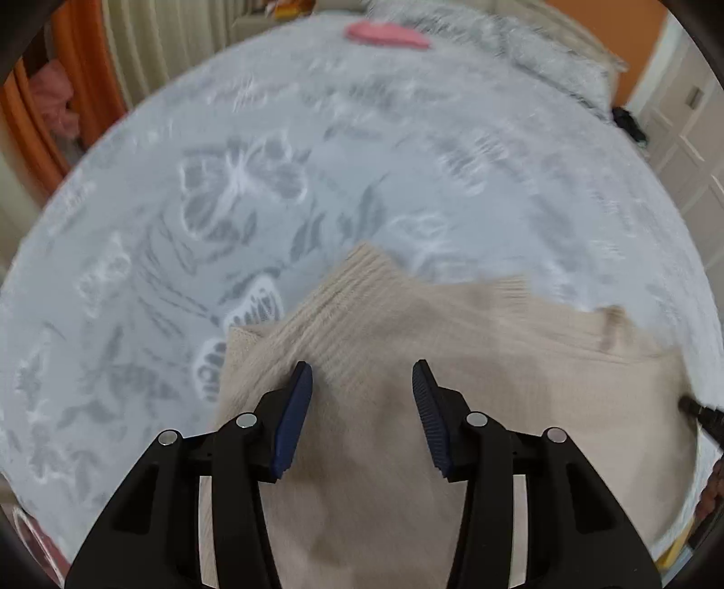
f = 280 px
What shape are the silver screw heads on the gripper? The silver screw heads are round.
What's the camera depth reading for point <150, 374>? Approximately 133 millimetres
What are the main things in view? A bed with a patterned cover, beige cloth, gripper fingers, orange curtains, a pink item
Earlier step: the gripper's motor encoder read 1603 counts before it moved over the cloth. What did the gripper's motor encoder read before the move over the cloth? 1603 counts
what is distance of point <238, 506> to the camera Approximately 44 millimetres
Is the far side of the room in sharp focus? No, the far side of the room looks soft and blurry.
